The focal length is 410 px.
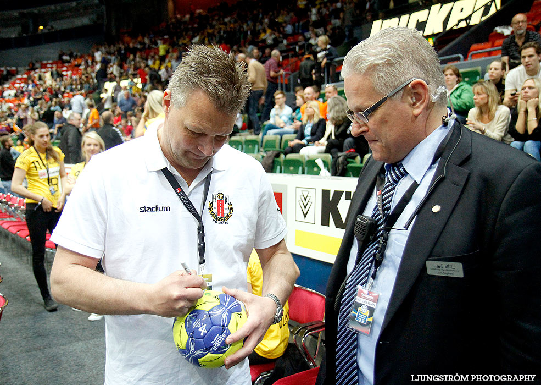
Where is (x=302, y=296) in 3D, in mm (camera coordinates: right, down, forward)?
(245, 781, 3070)

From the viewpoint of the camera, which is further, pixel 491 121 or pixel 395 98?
pixel 491 121

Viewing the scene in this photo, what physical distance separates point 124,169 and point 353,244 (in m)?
0.86

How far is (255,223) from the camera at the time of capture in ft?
4.68

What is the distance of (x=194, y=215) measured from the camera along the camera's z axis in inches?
50.9

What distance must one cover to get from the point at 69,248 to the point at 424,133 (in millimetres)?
1155

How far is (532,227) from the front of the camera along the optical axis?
1.07 meters

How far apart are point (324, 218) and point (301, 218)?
0.31 metres

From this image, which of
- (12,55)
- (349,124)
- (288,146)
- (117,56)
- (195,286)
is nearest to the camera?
(195,286)

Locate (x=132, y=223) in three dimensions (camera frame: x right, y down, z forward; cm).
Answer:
(-42, 9, 123)

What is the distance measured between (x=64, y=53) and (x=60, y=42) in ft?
7.30

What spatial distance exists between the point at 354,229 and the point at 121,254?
2.65 feet

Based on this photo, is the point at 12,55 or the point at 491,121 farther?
the point at 12,55

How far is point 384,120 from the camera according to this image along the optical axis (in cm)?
131

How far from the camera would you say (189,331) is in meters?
1.13

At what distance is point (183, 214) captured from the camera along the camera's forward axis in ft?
4.21

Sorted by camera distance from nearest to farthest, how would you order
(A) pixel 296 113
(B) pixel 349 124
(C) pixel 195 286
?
(C) pixel 195 286
(B) pixel 349 124
(A) pixel 296 113

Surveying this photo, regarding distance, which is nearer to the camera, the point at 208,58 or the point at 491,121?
the point at 208,58

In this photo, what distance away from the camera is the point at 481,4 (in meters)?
9.45

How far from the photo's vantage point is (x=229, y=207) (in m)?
1.36

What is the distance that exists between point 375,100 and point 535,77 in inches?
175

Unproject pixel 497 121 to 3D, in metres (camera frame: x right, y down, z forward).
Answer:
(2.43, -0.76, 4.35)

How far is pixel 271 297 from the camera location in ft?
4.26
